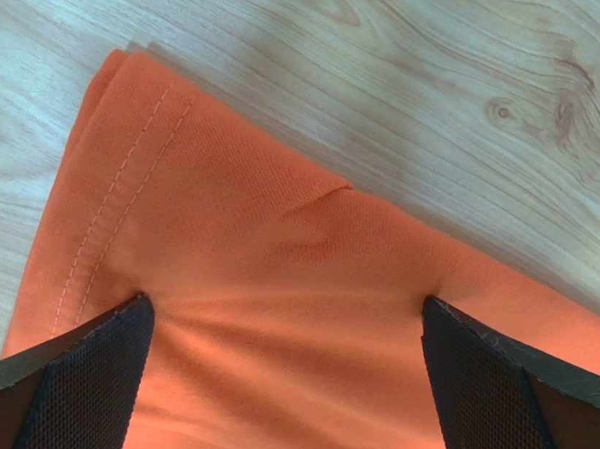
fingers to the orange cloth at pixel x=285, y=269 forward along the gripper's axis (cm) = 0.5
